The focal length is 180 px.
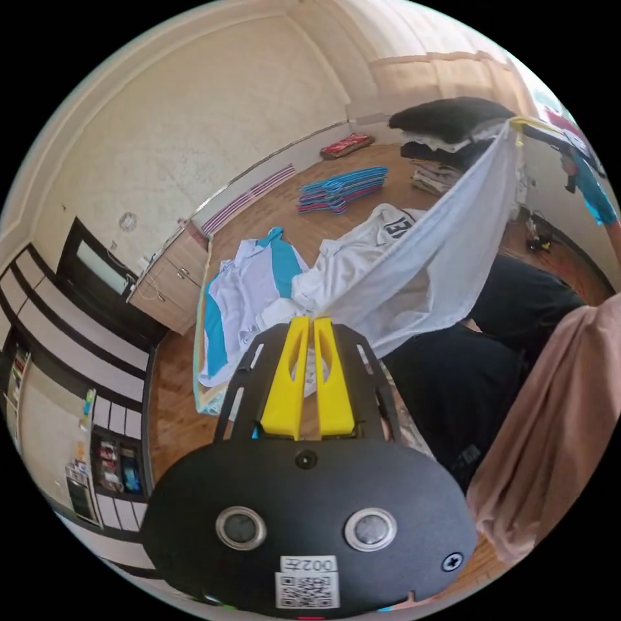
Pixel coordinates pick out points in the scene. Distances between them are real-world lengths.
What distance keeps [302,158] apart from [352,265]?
2.03 metres

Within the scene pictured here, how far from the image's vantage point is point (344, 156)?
4.718ft

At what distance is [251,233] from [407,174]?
1020mm

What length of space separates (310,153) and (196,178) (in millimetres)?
1295

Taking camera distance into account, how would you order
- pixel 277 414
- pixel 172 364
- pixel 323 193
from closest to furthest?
pixel 277 414 < pixel 323 193 < pixel 172 364

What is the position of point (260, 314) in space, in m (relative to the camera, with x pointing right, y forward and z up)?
(-0.146, 0.495, 0.001)

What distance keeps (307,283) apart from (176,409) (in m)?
1.95

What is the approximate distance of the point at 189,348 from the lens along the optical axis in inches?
70.83

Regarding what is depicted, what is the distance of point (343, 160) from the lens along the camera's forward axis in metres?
1.35

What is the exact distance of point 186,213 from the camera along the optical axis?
1.54 m

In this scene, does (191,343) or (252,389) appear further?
(191,343)

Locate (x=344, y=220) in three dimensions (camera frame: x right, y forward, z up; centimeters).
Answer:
(12.9, 67.9, 38.4)

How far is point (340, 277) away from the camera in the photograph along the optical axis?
0.49 meters

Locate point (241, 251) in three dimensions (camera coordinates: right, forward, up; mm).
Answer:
(-371, 878, 331)

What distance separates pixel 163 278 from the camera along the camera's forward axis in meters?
1.51

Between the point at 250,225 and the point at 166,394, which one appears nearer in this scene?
the point at 250,225

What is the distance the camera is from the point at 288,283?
60.1 cm

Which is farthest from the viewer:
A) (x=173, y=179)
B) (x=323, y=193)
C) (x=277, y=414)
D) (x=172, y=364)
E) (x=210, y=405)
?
(x=172, y=364)

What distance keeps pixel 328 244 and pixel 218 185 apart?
1823mm

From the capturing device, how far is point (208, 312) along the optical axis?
76.4 centimetres

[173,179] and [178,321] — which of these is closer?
[173,179]

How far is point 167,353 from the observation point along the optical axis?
208.3cm
